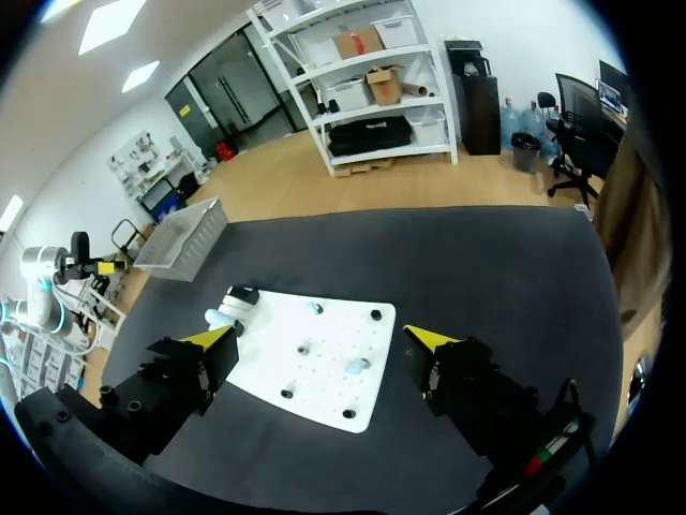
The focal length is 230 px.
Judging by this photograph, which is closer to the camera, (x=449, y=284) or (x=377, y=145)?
(x=449, y=284)

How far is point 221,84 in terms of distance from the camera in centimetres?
301.2

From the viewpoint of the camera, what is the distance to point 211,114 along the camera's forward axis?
3.564 meters

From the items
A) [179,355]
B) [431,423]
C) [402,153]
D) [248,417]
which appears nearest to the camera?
[179,355]

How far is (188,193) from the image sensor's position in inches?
147.72

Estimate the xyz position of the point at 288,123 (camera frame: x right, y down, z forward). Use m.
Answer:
(-0.693, -2.226, 3.508)

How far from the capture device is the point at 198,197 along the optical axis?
135.83 inches

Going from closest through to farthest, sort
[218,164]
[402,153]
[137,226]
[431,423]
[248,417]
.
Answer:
1. [431,423]
2. [248,417]
3. [402,153]
4. [137,226]
5. [218,164]

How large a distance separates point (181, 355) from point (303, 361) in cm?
22.4

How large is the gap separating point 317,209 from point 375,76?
1141 mm

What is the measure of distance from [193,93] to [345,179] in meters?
4.114

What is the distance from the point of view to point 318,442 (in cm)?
18.7

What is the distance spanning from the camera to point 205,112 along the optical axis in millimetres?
3530

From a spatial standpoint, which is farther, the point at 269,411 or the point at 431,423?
the point at 269,411

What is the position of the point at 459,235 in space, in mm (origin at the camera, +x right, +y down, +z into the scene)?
(195, -23, 298)

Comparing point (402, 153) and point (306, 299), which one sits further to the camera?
point (402, 153)

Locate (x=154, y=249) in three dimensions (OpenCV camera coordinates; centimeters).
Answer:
(-60.7, -0.4, 62.6)

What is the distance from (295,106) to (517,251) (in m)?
3.939

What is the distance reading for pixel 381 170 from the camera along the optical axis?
1.885m

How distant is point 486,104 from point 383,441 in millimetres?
2029

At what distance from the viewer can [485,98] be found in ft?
3.689

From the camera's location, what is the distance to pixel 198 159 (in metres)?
4.379

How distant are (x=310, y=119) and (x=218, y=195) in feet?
6.731
